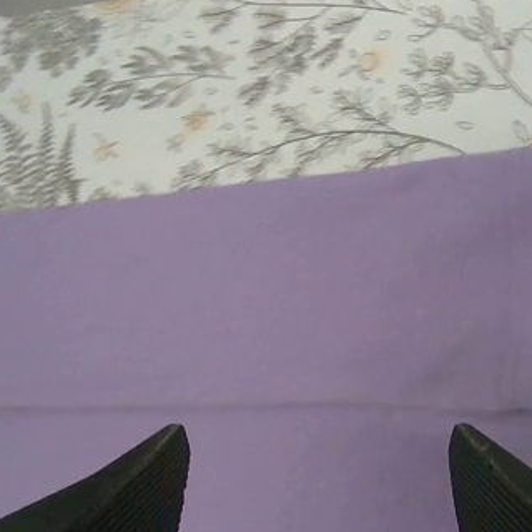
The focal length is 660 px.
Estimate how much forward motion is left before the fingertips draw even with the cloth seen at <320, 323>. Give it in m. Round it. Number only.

0.13

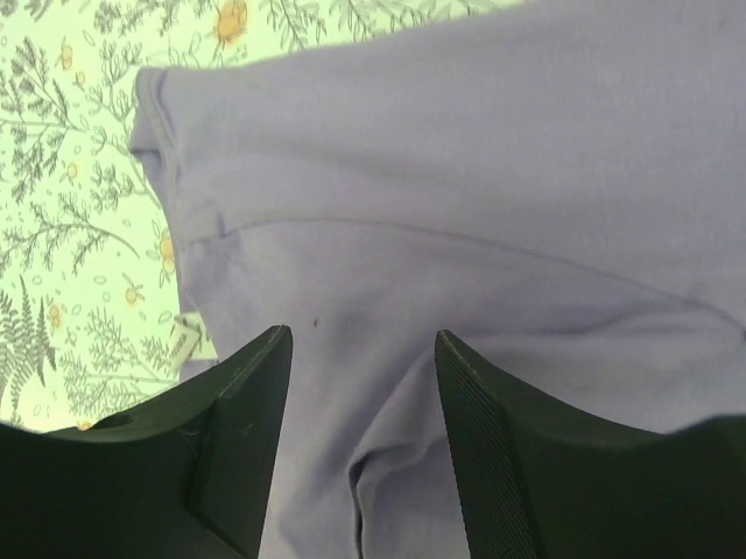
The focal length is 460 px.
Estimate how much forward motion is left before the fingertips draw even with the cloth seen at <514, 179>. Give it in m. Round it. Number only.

0.05

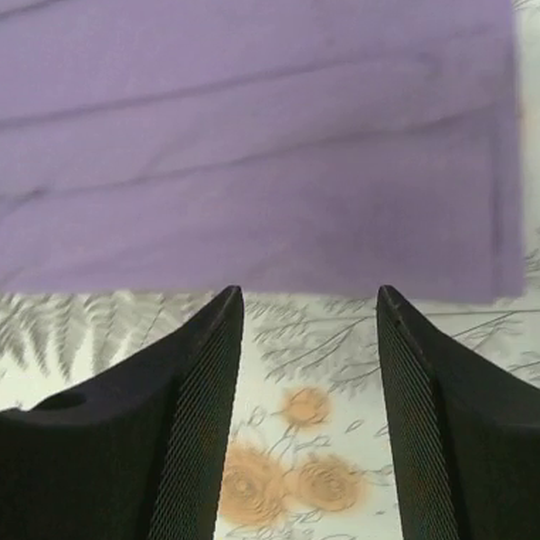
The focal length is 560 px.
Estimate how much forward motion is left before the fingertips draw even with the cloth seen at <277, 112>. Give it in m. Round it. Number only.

0.09

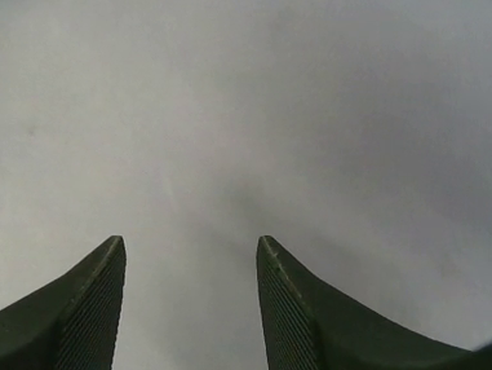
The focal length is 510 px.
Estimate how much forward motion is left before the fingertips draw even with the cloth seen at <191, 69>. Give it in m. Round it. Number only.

0.09

